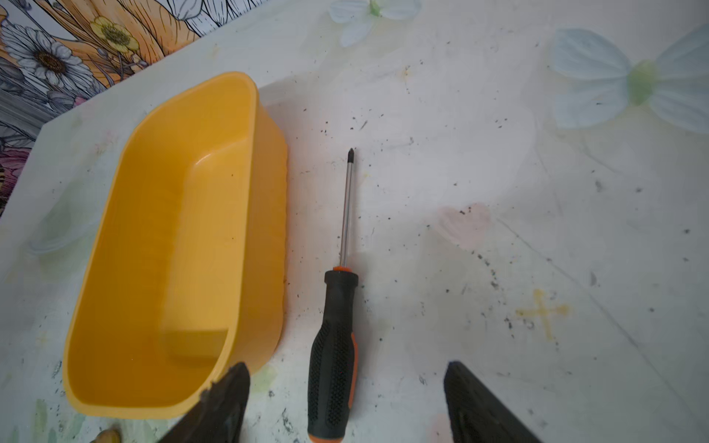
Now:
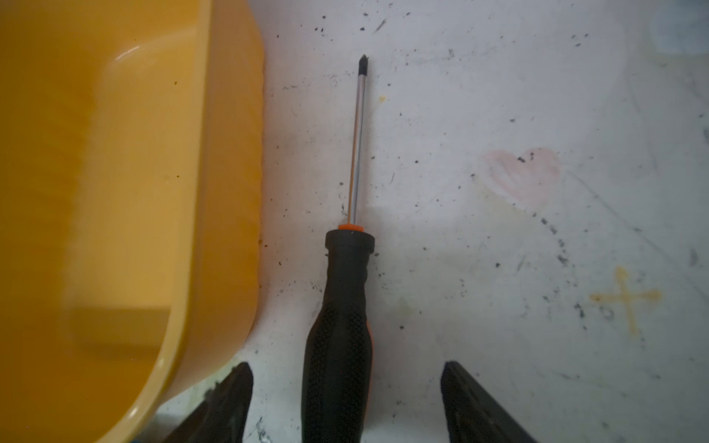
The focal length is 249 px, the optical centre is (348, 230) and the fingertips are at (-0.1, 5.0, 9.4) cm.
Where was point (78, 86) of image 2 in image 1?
[174, 183]
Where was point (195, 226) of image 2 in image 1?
[244, 272]
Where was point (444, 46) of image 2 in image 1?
[406, 135]
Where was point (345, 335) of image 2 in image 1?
[333, 343]
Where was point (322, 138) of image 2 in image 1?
[326, 206]
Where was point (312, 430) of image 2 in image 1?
[312, 415]
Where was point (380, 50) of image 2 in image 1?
[363, 142]
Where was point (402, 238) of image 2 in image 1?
[380, 274]
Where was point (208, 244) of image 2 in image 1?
[251, 283]
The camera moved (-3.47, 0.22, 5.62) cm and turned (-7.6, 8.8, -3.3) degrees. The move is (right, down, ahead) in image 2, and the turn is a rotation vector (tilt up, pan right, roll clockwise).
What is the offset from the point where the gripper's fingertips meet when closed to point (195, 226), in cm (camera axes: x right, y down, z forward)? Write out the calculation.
Match in image 1: (244, 272)
Lens distortion: small
Without the rotation = (244, 272) rotated by (7.6, -8.8, 3.3) degrees = (196, 233)
Disparity in y = 233 - 226 = 7 px, too small to triangulate
Estimated depth ≈ 8.1 cm
Right of the camera = (x - centre x) · depth / focal length = (195 - 348) · 8.1 / 249 = -5.0 cm
Down from the camera = (y - centre y) · depth / focal length = (226 - 230) · 8.1 / 249 = -0.1 cm
From the fingertips = (right, down, depth) - fingertips = (-5.0, -0.1, 8.1) - (-0.1, 5.0, 9.4) = (-4.9, -5.1, -1.3) cm
Between the fingers? no
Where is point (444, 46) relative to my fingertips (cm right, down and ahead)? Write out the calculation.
Match in image 1: (406, 135)
Lens distortion: small
Without the rotation = (406, 135) rotated by (7.6, -8.8, 3.3) degrees = (376, 101)
Disparity in x = 376 - 444 = -68 px
Pixels from centre = 376 - 348 = 28 px
Depth = (focal length · move right - pixels from centre · move ahead) / disparity = (249 · (-3.47) - 28 · 5.62) / (-68) = (-864.03 - 157.36) / (-68) = -1021.39 / (-68) = 15.0 cm
Right of the camera ≈ 5.8 cm
Down from the camera ≈ -10.4 cm
From the fingertips = (right, down, depth) - fingertips = (5.8, -10.4, 15.0) - (-0.1, 5.0, 9.4) = (5.9, -15.4, 5.6) cm
Between the fingers? no
